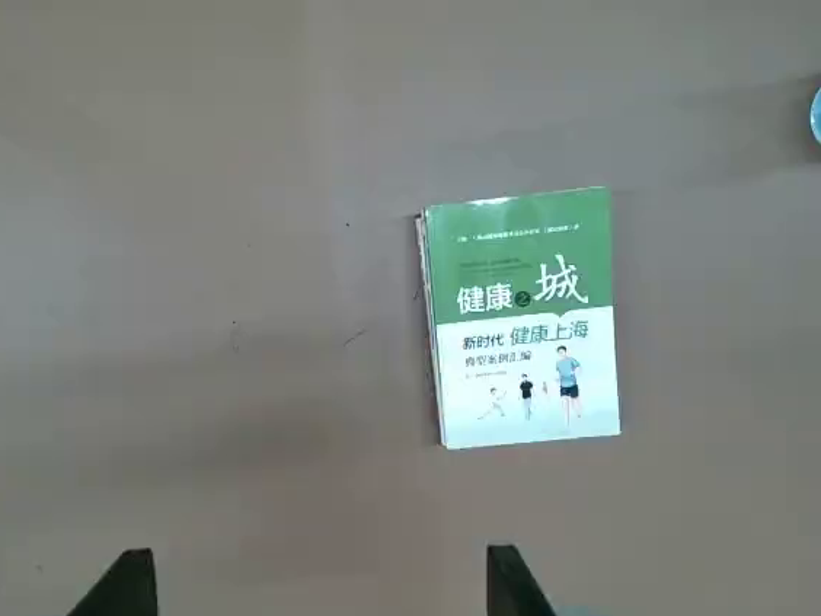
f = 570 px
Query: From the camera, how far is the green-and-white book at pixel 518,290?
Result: 53.9 centimetres
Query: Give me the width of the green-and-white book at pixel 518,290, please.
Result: 17.6 centimetres
